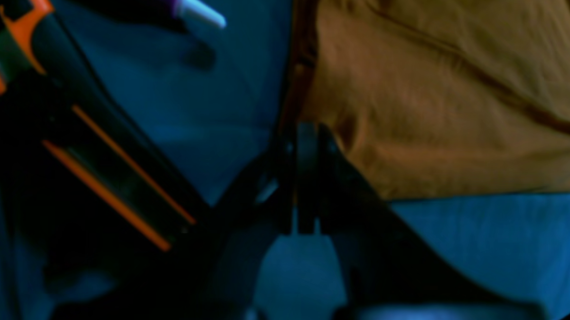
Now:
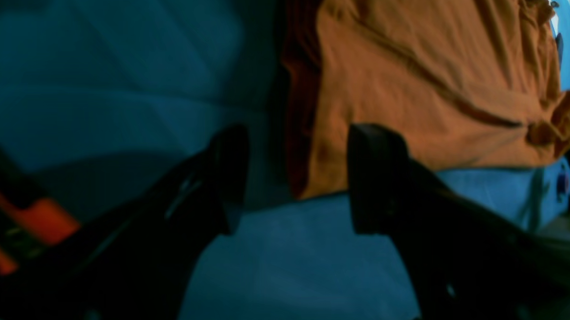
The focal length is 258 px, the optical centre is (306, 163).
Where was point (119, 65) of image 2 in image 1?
[264, 109]
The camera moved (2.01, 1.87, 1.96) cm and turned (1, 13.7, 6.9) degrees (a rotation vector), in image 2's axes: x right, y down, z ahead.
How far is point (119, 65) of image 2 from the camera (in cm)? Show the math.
Match in image 1: (264, 109)
Lens distortion: small
With the camera's turn undone = (264, 109) rotated by (-1, -13.7, -6.9) degrees = (191, 120)
Disparity in x = 191 - 119 = 72 px
Pixels from centre = 191 - 306 = -115 px
Depth = (focal length × move right - pixels from centre × move ahead) / disparity = (258 × 2.01 - (-115) × 1.96) / 72 = (518.58 - (-225.4)) / 72 = 743.98 / 72 = 10.3 cm
